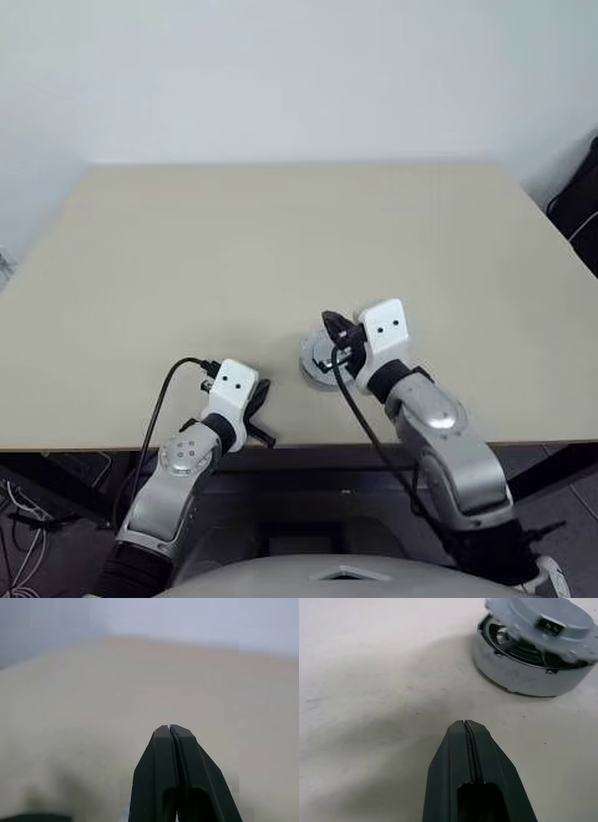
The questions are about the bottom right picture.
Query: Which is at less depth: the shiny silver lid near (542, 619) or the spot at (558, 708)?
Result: the shiny silver lid near (542, 619)
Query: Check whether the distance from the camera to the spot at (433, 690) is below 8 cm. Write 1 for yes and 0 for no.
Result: 0
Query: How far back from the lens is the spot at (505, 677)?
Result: 12.7 cm
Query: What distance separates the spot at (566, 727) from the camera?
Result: 11.7 cm
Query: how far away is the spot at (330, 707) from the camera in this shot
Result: 12.1 cm
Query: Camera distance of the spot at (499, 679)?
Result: 13.2 cm
